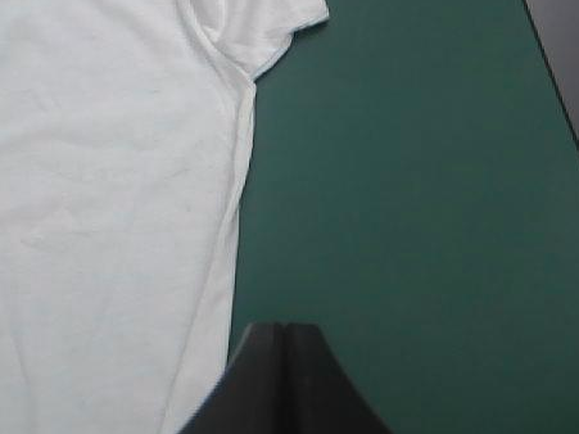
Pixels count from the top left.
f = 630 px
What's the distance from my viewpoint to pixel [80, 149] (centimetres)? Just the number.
37.0
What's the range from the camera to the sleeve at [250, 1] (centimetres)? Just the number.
38.8
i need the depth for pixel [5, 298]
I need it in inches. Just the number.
13.8
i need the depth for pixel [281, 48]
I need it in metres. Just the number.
0.385
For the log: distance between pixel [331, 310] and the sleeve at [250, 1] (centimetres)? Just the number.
19.3
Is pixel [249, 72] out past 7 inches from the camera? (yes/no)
Yes
